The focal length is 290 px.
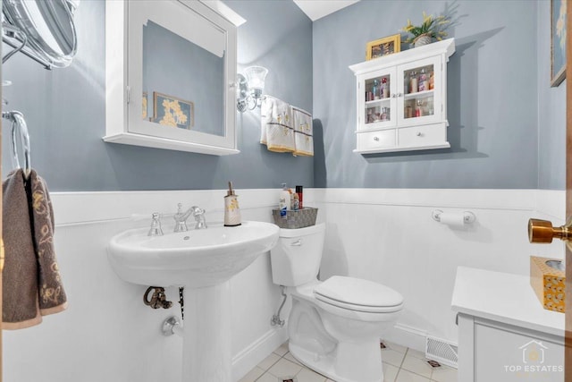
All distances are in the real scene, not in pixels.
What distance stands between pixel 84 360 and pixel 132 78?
40.1 inches

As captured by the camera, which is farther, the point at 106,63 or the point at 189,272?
the point at 106,63

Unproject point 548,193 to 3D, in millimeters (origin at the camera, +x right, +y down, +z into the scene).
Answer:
(1142, 12, 1253)

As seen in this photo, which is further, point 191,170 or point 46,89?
point 191,170

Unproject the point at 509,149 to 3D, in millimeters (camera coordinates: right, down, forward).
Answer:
(1262, -232, 1623)

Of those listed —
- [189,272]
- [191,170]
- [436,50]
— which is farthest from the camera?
[436,50]

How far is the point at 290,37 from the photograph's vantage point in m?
2.08

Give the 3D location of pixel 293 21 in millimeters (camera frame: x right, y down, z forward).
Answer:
(56, -1254, 2125)

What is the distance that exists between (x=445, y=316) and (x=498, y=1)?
1.87m

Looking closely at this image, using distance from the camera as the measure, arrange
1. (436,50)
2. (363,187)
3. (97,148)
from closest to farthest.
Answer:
(97,148), (436,50), (363,187)

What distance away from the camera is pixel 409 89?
1.84m

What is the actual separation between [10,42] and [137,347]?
1.11m

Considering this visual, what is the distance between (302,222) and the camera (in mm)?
1797

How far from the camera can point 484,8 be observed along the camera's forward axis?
1.69m

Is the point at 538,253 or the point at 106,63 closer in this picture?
the point at 106,63

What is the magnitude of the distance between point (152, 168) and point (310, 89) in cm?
152

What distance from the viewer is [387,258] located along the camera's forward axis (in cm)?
199

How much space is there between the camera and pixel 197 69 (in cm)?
135

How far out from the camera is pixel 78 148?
1007 millimetres

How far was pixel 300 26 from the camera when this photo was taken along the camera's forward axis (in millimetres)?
2209

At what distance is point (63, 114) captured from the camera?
971 millimetres

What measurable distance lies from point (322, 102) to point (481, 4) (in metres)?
1.12

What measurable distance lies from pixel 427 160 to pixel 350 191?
56 centimetres
